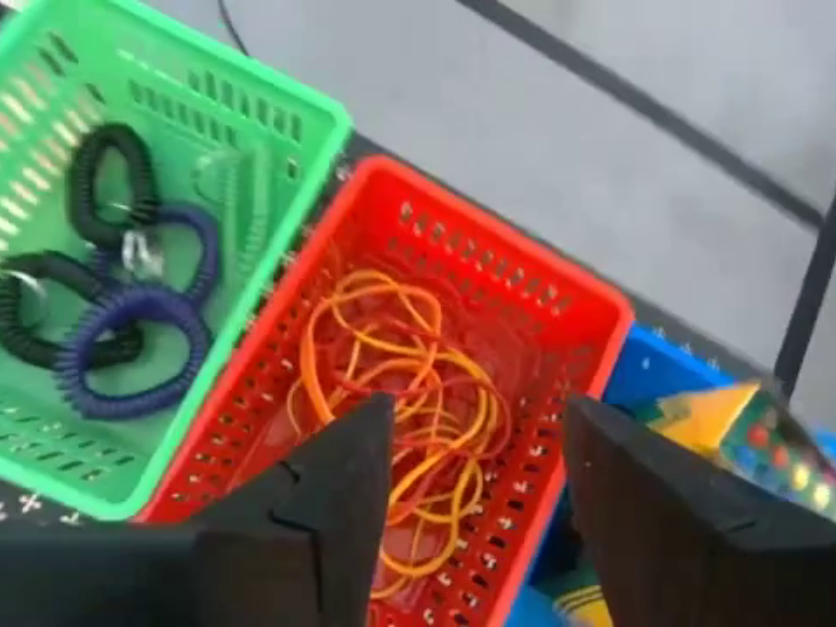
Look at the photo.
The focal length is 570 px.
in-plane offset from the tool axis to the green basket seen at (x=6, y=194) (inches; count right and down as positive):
(-6.5, -1.0)
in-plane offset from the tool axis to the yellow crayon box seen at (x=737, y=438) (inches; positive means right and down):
(+3.0, +1.3)
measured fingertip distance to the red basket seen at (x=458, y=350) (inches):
4.9
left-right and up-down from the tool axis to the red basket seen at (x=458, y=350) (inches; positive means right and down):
(-0.1, +1.6)
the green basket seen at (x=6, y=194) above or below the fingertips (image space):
above
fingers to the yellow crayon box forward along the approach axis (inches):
1.7
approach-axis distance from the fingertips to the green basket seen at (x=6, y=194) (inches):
4.2
